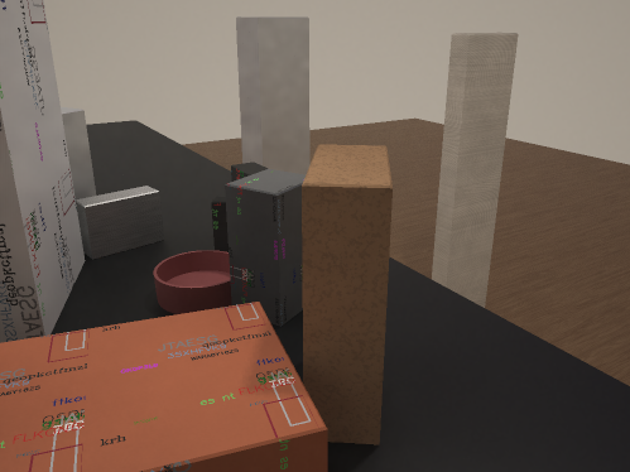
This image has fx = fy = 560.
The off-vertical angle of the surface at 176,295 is 2 deg.
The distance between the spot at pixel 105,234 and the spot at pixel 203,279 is 9 cm.
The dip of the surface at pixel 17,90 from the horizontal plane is 90 deg.
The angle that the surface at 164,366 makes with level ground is 0 deg.
